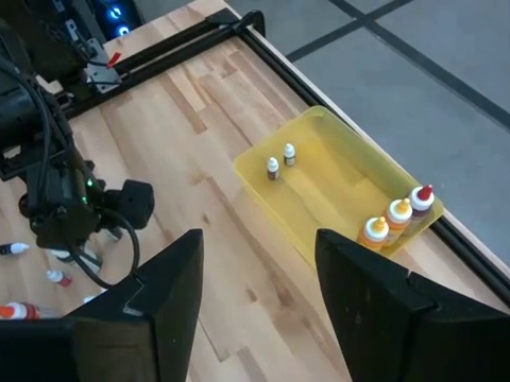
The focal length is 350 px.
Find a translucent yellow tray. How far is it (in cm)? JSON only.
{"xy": [336, 190], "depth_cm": 56.5}
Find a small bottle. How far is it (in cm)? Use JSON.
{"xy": [400, 211], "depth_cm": 42.5}
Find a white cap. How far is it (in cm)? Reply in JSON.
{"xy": [272, 165], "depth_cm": 56.0}
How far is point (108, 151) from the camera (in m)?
0.673
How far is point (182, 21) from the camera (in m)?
0.834
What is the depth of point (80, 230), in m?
0.381
